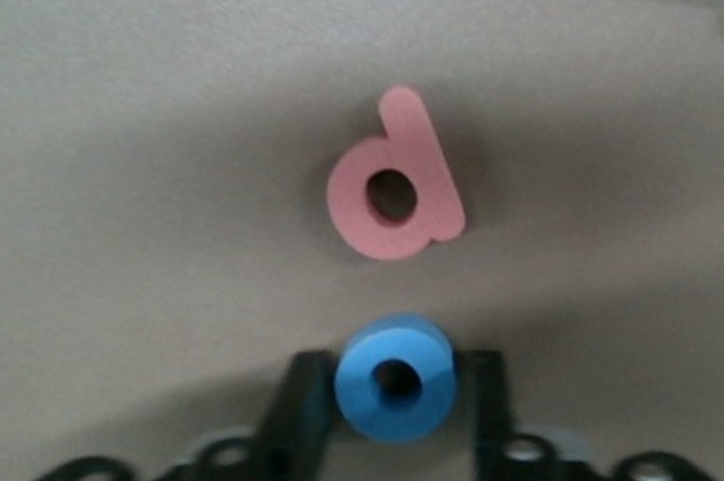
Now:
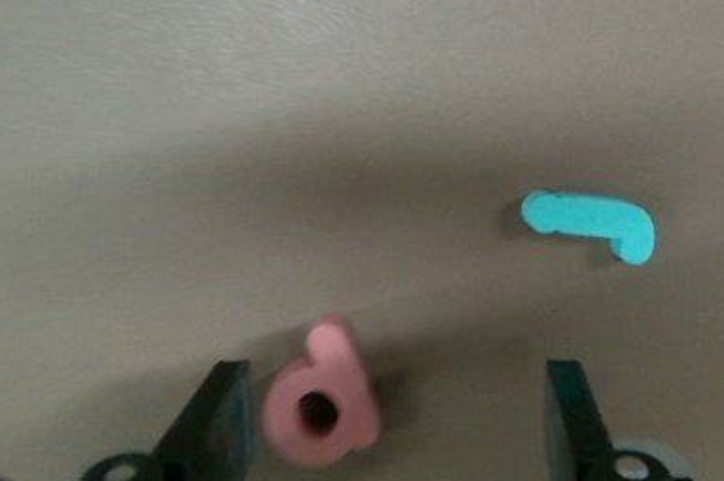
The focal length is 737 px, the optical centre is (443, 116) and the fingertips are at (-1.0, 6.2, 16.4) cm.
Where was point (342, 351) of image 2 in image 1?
[418, 122]
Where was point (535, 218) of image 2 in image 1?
out of view
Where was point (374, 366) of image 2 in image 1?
[455, 149]
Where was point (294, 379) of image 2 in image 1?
[363, 152]
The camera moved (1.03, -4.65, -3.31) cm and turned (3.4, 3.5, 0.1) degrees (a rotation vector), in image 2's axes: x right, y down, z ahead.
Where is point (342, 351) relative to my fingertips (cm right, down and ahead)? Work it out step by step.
Match in image 1: (418, 122)
Lens distortion: small
Corrected for the turn = (418, 122) rotated by (-3.4, -3.5, -0.1) degrees = (373, 166)
Shift in y = 166 - 351 = -185 px
Pixels from centre = 166 - 116 = 50 px
Depth = (focal length * move down - pixels from centre * move ahead) / shift = (737 * (-4.65) - 50 * (-3.31)) / (-185) = (-3427.05 - (-165.5)) / (-185) = -3261.55 / (-185) = 17.6 cm
Right of the camera = (x - centre x) * depth / focal length = (342 - 443) * 17.6 / 737 = -2.4 cm
Down from the camera = (y - centre y) * depth / focal length = (351 - 116) * 17.6 / 737 = 5.6 cm
Offset = (right, down, depth) - fingertips = (-2.4, 5.6, 17.6) - (-1.0, 6.2, 16.4) = (-1.4, -0.6, 1.2) cm
If I closed now, would that point be between the fingertips? maybe
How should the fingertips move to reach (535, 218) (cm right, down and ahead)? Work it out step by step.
Match in image 1: out of view, so can't triangulate
Depth by eye ~ 17.9 cm
Right of the camera = (x - centre x) * depth / focal length = (535 - 443) * 17.9 / 737 = 2.2 cm
Down from the camera = (y - centre y) * depth / focal length = (218 - 116) * 17.9 / 737 = 2.5 cm
Offset = (right, down, depth) - fingertips = (2.2, 2.5, 17.9) - (-1.0, 6.2, 16.4) = (3.2, -3.7, 1.5) cm
If I closed now, would that point be between the fingertips? no
